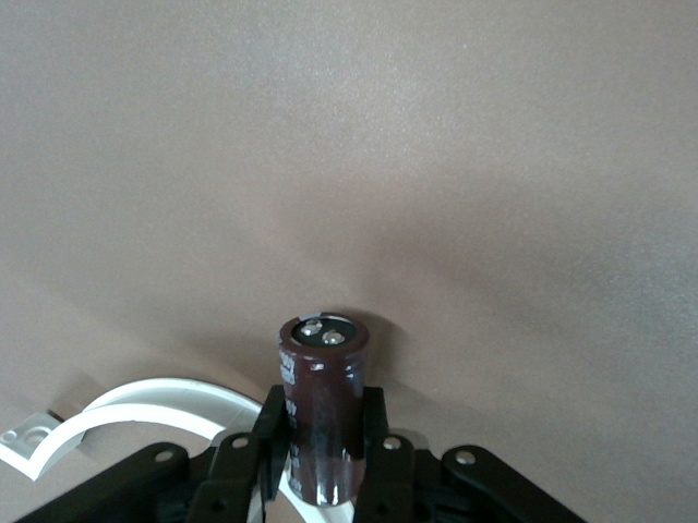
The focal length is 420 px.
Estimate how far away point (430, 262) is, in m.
0.15
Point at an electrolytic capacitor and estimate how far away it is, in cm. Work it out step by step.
Pixel: (322, 409)
Edges: (287, 410), (362, 410)
Apparent span = 362 - 287 = 75 px
Actual span ≈ 2.4 cm
Distance from the camera = focal length · actual span / apparent span = 420 · 2.4 / 75 = 13.4 cm
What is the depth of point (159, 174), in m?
0.17
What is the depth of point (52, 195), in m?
0.18
